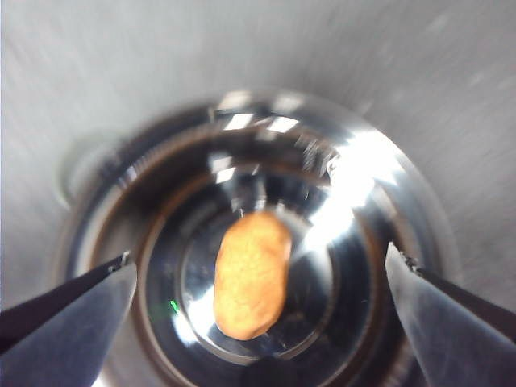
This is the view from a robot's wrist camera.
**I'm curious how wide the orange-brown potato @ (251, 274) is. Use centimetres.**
5.1

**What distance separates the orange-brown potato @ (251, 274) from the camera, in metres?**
0.242

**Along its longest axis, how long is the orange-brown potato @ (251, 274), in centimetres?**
9.0

